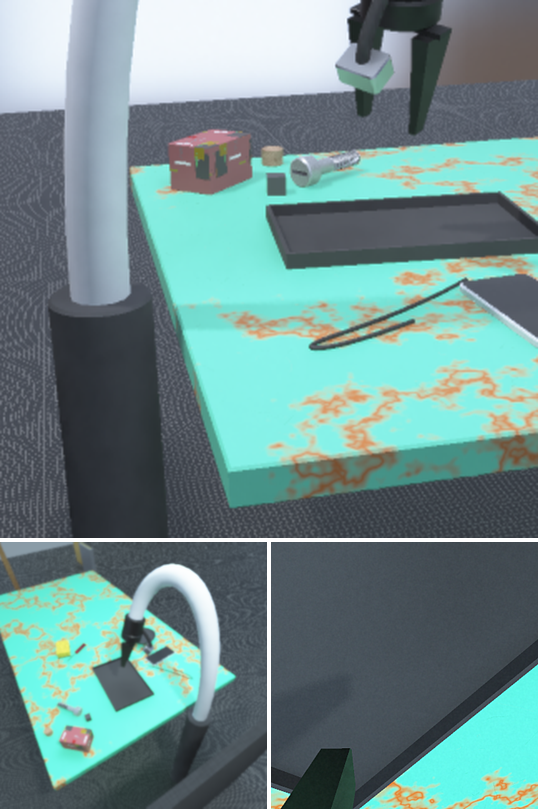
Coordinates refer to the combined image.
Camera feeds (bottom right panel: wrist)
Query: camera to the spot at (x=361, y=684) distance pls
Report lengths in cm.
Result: 22.8 centimeters
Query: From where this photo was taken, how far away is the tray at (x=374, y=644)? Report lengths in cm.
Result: 21.2 centimeters
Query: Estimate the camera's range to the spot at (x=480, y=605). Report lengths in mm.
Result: 209 millimeters
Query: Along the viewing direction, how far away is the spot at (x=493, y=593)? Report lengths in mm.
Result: 206 millimeters
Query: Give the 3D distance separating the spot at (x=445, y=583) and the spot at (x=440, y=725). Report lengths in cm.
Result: 10.6 centimeters
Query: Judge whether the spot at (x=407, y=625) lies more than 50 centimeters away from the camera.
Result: No
